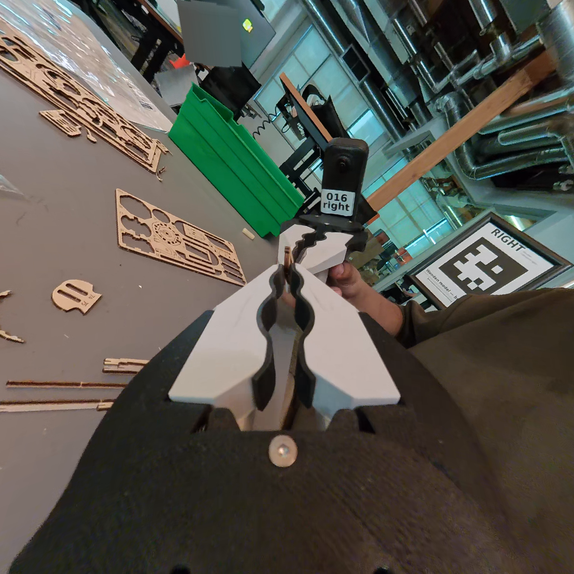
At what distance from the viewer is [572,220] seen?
2.301 meters

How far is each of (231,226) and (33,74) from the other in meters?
0.273

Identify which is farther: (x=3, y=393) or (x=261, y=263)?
(x=261, y=263)

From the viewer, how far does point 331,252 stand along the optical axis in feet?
0.640

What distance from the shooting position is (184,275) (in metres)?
0.260

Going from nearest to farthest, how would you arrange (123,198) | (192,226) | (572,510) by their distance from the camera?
(572,510), (123,198), (192,226)

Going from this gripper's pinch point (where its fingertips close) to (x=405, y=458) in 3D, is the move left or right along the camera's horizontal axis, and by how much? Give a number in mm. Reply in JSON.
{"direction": "right", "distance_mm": 24}

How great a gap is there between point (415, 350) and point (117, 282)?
0.345 m

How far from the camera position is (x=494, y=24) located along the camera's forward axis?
1981 millimetres

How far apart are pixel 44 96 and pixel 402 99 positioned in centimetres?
564.4

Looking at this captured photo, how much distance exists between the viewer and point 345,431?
5.7 cm

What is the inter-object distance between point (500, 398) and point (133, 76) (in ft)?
2.686

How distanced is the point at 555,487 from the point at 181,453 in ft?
0.787

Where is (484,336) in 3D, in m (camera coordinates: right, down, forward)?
(0.228, 0.058, 0.278)

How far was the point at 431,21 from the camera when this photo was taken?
3148 millimetres

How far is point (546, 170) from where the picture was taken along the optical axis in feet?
9.351

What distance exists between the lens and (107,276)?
19.1 cm

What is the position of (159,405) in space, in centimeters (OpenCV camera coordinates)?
(-3.3, 3.1, 6.2)

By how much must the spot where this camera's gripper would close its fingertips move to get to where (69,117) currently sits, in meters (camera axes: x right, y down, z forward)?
(-0.243, -0.175, 0.117)

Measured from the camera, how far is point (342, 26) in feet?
15.873

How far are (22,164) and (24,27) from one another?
0.975 feet

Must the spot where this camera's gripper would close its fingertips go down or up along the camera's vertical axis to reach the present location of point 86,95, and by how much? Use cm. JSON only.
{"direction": "up", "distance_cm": 23.9}

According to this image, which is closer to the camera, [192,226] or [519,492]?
[519,492]

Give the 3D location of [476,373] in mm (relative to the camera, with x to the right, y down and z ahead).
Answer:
(193, 88, 245)

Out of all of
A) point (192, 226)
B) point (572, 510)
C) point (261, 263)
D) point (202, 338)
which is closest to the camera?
point (202, 338)

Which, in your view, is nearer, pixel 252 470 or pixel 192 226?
pixel 252 470

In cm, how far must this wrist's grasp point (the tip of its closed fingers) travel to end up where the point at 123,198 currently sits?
22.2
